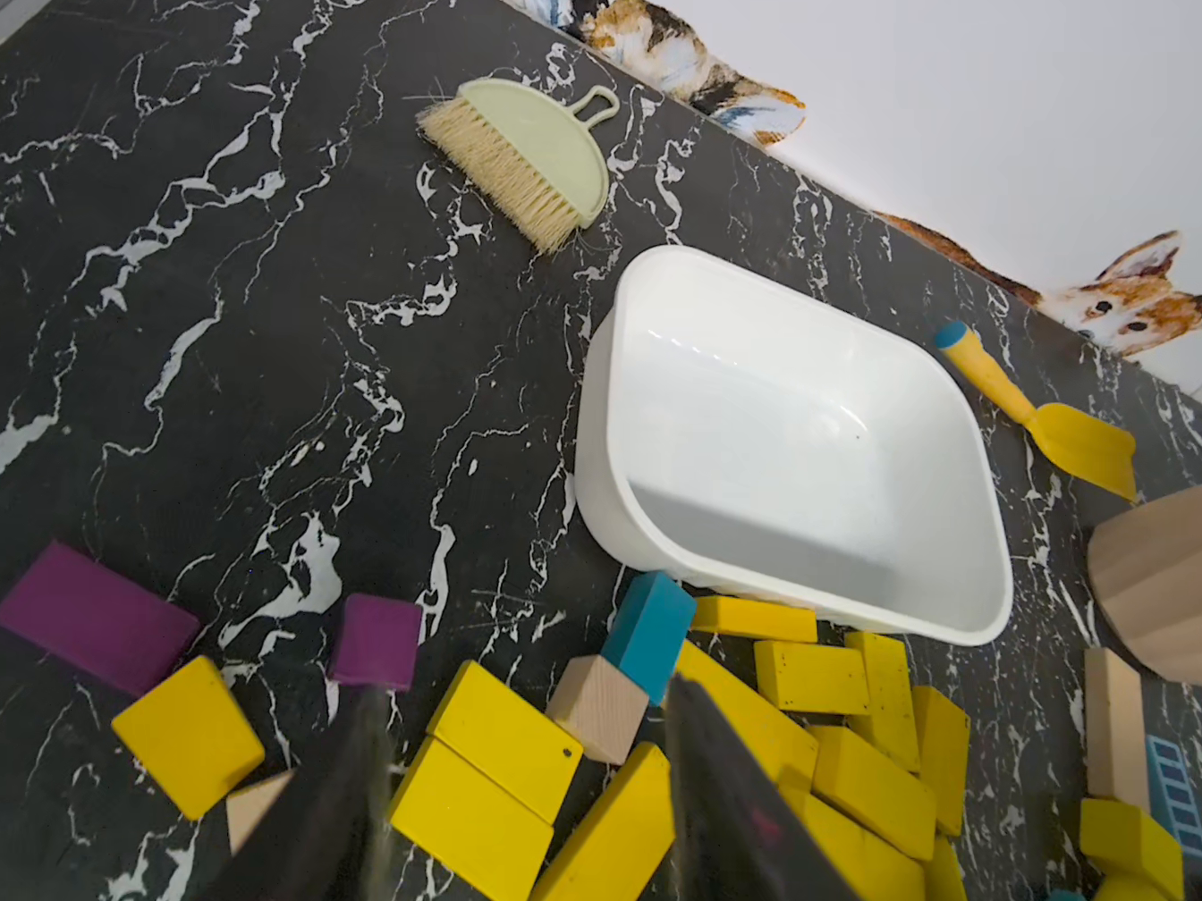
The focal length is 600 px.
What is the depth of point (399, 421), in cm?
29.9
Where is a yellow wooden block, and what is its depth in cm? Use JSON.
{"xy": [457, 814], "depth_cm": 23.0}
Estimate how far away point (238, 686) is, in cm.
23.3
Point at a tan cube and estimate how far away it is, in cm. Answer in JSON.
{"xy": [594, 706], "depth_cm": 25.0}
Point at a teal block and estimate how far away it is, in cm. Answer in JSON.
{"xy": [654, 617], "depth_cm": 27.9}
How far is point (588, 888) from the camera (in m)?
0.227
